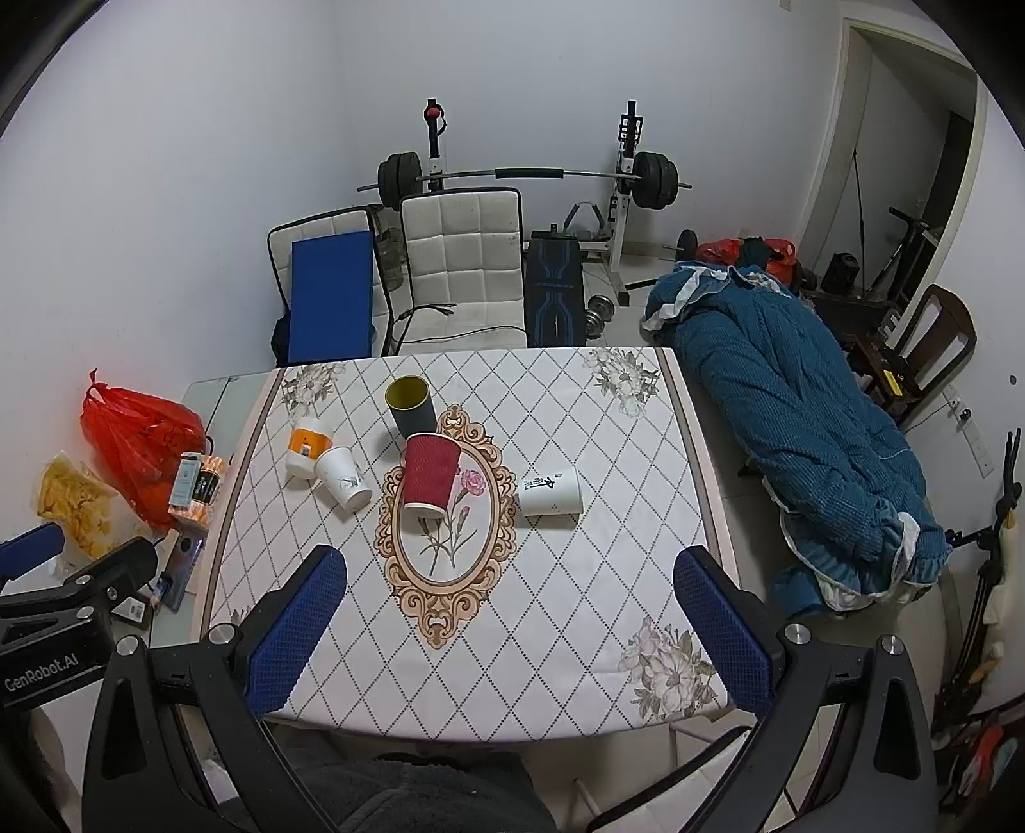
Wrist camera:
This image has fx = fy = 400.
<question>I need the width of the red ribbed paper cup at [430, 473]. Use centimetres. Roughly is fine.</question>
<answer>8</answer>
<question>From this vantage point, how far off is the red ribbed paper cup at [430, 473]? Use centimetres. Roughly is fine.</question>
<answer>55</answer>
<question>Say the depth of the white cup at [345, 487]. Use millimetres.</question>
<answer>550</answer>
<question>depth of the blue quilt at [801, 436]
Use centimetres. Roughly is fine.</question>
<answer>100</answer>
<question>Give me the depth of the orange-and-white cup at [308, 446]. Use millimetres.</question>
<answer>583</answer>
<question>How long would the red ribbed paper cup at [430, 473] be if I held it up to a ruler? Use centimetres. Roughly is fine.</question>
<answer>12</answer>
